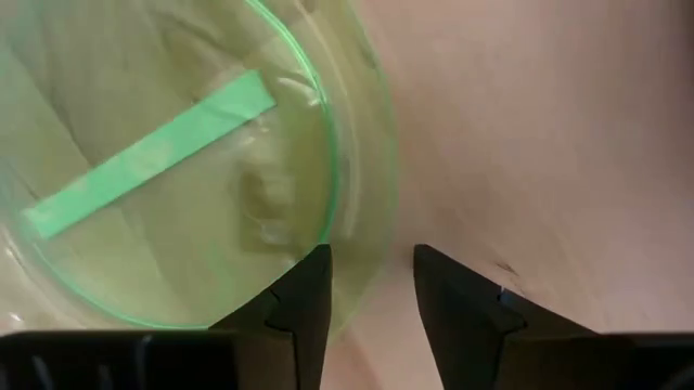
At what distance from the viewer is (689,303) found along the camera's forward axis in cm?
10.4

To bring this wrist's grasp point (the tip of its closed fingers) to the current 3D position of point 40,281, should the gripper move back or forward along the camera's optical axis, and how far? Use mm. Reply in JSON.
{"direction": "forward", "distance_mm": 21}

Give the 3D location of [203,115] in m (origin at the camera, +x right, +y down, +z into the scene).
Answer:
(-0.045, -0.026, 0.110)

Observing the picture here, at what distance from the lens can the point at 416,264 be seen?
10.2 cm

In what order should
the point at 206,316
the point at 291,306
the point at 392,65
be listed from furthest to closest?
the point at 206,316, the point at 392,65, the point at 291,306

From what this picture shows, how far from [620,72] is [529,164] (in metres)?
0.033

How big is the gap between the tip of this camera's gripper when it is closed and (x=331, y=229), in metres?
0.017

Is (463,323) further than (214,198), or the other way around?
(214,198)

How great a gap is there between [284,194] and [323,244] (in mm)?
21

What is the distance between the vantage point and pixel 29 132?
0.388 feet

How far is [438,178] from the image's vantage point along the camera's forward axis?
106 millimetres

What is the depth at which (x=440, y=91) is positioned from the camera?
0.331 ft

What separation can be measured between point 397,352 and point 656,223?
88 millimetres

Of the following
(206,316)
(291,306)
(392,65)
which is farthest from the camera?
(206,316)

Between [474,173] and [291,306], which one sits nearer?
[291,306]

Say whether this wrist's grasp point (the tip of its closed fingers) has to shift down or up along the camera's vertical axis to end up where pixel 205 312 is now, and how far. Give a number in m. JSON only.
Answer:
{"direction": "down", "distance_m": 0.023}

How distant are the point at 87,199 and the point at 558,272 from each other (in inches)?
6.23

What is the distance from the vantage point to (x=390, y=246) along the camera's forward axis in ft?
0.366

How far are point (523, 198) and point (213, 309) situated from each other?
109 millimetres

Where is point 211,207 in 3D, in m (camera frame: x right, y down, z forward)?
(-0.044, 0.003, 0.116)

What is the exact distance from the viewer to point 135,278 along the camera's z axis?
12.5cm

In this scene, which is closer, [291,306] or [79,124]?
[291,306]

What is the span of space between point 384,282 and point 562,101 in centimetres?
7.5

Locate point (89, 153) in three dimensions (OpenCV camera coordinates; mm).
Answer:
(-87, -15, 117)

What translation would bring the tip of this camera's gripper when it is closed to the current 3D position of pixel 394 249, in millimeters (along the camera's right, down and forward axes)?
(5, -2, 2)

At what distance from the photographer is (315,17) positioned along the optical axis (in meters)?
0.101

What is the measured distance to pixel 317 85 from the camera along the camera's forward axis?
10.4cm
